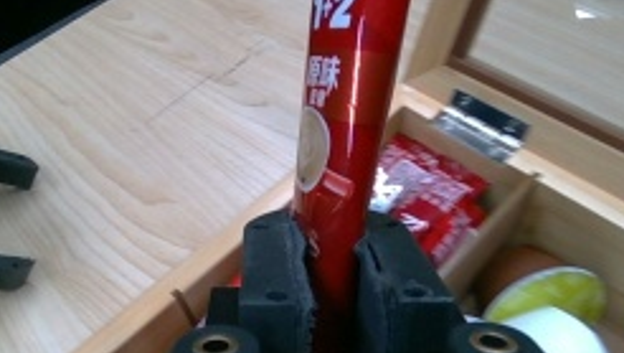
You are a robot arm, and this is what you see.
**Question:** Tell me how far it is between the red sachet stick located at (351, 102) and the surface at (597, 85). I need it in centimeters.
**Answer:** 33.8cm

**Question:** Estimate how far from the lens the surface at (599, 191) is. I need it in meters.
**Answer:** 0.229m

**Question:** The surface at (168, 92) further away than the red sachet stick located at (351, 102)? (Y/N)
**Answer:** Y

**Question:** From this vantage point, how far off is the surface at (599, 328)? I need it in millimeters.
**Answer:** 243mm

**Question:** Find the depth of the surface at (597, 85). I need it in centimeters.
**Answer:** 36.9cm

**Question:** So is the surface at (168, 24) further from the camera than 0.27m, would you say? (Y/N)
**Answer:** Y

